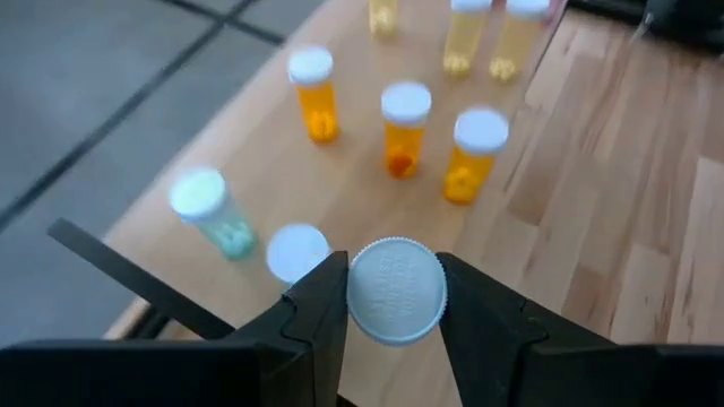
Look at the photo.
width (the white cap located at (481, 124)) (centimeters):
2.6
